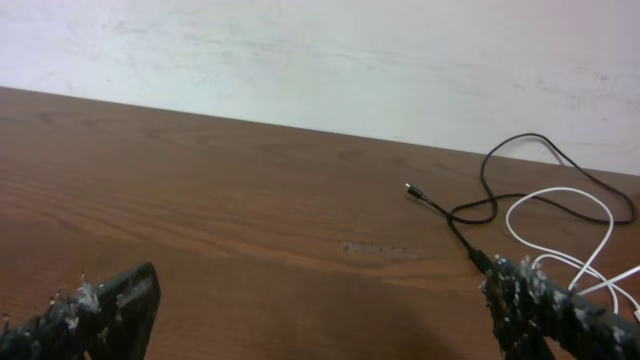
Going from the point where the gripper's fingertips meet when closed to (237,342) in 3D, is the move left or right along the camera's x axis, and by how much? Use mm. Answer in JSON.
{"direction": "left", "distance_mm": 62}

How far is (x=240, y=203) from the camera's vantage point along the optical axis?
1.328 feet

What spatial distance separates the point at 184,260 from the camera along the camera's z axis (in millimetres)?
319

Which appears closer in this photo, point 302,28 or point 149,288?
point 149,288

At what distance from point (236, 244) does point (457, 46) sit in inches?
18.05

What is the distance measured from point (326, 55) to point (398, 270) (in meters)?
0.38

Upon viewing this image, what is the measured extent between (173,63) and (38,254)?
0.40 metres

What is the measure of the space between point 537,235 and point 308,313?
0.31 metres

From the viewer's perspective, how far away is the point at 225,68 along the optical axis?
0.58m

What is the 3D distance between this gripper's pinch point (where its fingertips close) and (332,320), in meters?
0.20

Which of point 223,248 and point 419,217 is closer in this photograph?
point 223,248

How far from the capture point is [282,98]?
599 millimetres

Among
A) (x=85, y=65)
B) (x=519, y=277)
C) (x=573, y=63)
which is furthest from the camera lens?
(x=85, y=65)

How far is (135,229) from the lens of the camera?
0.35 meters

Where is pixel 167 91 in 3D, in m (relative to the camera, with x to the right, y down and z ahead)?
(-0.286, -0.166, 0.618)

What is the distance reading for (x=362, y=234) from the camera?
37.5cm

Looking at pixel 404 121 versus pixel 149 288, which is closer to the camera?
pixel 149 288

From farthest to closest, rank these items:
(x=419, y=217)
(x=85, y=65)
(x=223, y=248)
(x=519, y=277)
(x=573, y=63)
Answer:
(x=85, y=65)
(x=573, y=63)
(x=419, y=217)
(x=223, y=248)
(x=519, y=277)

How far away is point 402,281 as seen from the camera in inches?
12.64

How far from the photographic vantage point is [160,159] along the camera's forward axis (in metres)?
0.48

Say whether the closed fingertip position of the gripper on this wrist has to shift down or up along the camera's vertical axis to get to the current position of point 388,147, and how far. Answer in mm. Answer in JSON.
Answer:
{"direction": "up", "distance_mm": 90}

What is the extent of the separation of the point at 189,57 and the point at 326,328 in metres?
0.52

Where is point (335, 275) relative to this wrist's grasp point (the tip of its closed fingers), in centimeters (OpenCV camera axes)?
(1.8, 6.1, 22.5)

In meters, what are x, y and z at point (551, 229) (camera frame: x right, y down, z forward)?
(0.304, 0.066, 0.417)

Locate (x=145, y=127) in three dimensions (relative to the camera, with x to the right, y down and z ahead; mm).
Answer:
(-299, -89, 564)

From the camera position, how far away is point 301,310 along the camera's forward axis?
11.14 inches

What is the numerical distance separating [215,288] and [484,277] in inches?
10.61
